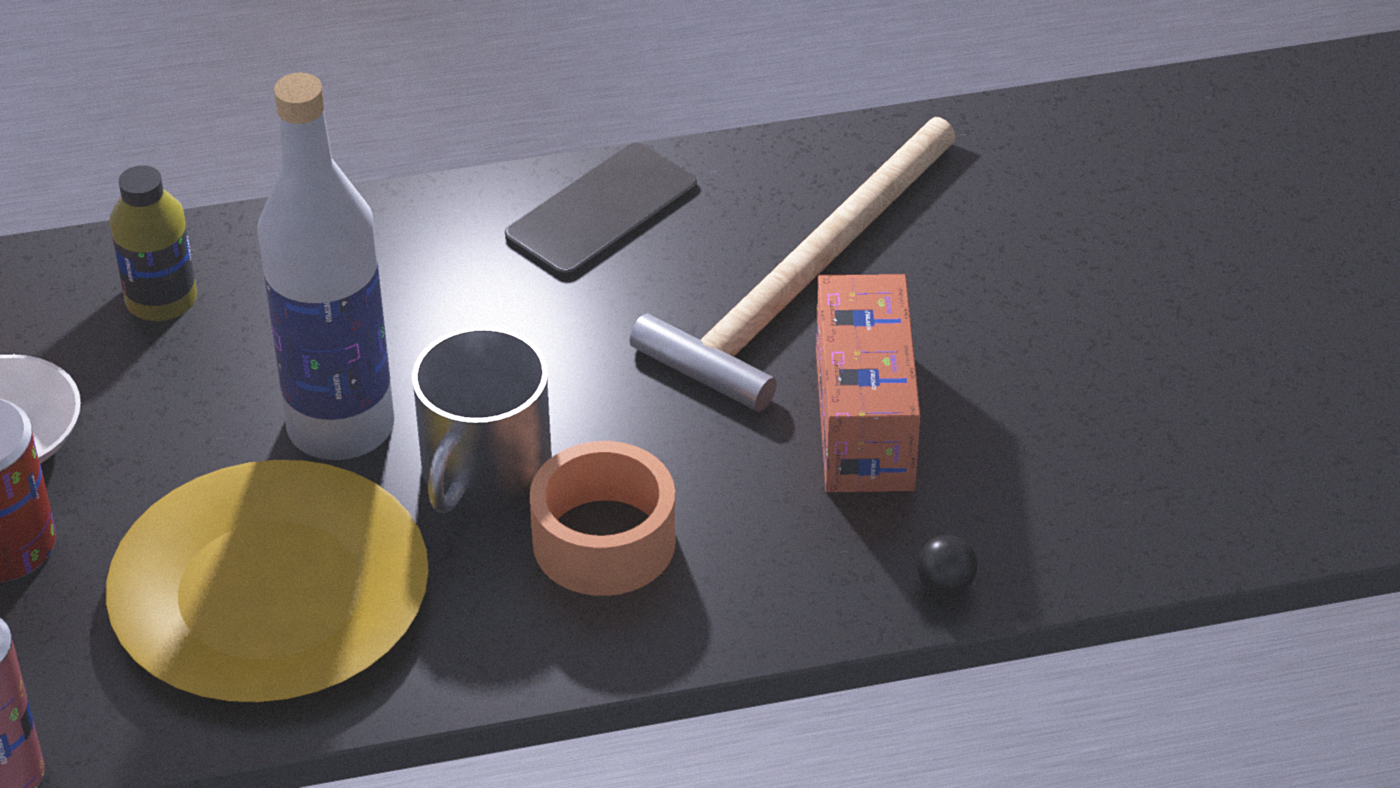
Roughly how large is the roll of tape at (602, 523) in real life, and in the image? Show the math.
Real span ≈ 10.7 cm
Opposite edges: (602, 441), (602, 595)
Span in pixels = 595 - 441 = 154 px
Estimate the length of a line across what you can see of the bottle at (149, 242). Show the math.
Real span ≈ 5.1 cm
Opposite edges: (115, 249), (187, 236)
Span in pixels = √((187 - 115)² + (249 - 236)²) = 73 px
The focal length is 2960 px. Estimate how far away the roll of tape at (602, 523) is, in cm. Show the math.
Distance = focal length × real span / span in pixels = 2960 × 10.7 / 154 = 205.7 cm
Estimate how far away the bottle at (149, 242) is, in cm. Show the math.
Distance = focal length × real span / span in pixels = 2960 × 5.1 / 73 = 206.8 cm
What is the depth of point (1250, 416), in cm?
208.1
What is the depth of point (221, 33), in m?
3.729
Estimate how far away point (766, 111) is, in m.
3.619
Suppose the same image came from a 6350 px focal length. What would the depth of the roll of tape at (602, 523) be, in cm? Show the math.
Distance = focal length × real span / span in pixels = 6350 × 10.7 / 154 = 441.2 cm
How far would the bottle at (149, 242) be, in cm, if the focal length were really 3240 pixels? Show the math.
Distance = focal length × real span / span in pixels = 3240 × 5.1 / 73 = 226.4 cm
